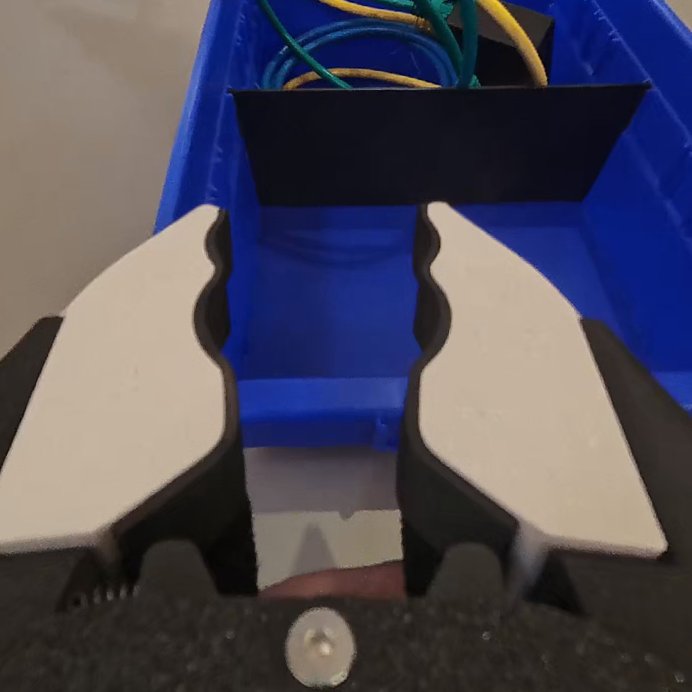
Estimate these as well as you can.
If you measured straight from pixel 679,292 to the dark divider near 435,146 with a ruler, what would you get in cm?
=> 12.6 cm.
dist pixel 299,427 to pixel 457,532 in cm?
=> 12.5 cm.
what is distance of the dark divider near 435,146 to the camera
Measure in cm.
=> 27.6 cm.
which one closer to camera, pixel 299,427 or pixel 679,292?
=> Pixel 299,427.
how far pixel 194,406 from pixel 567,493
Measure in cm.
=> 4.7 cm.
